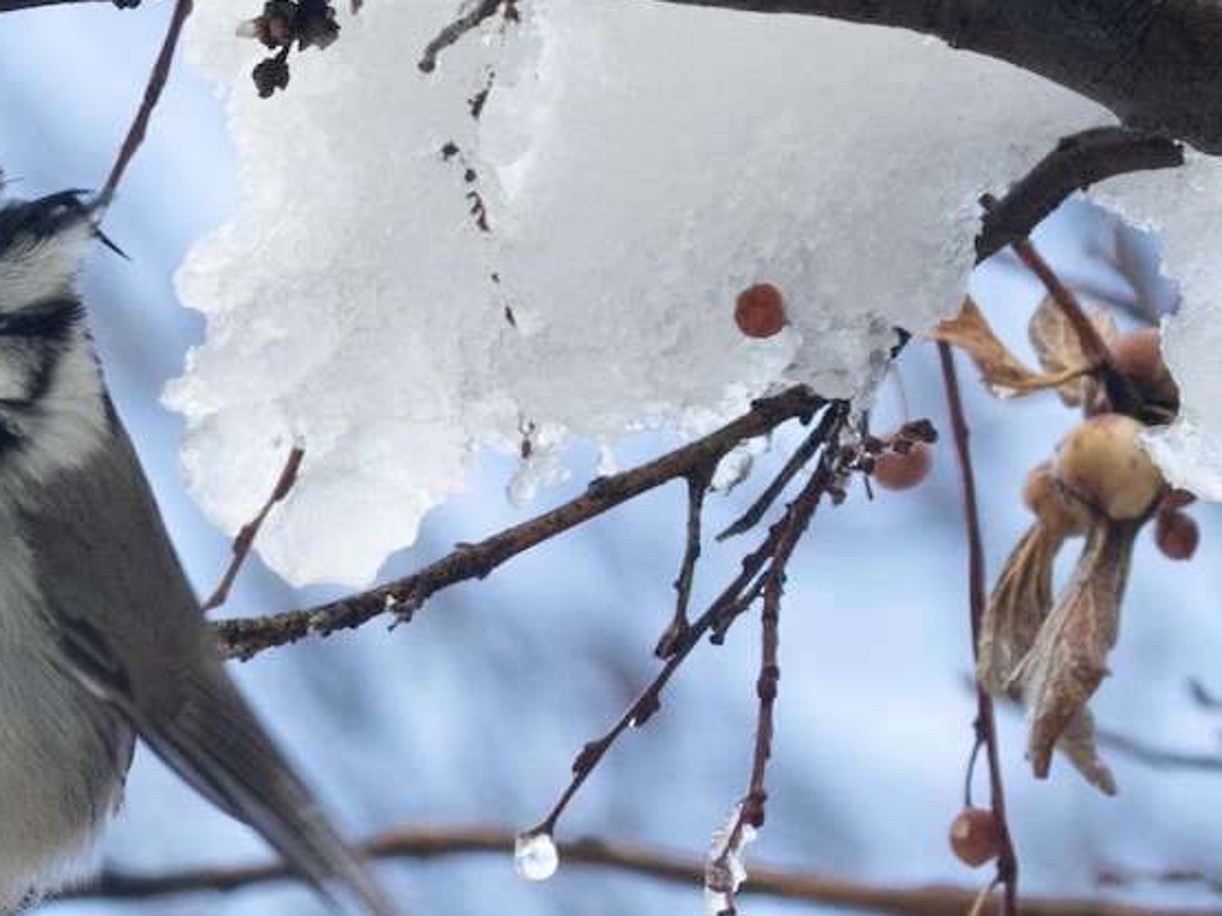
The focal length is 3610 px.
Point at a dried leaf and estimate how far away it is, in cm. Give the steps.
Location: (1075, 655)
Edges: (1042, 776), (1108, 522)
Apparent size = sqrt((1108 - 1042)^2 + (776 - 522)^2) = 262 px
Physical size ≈ 2.4 cm
Depth = focal length * physical size / apparent size = 3610 * 2.4 / 262 = 33.1 cm
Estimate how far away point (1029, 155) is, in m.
0.320
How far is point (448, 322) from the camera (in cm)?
33.3
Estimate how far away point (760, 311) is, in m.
0.314
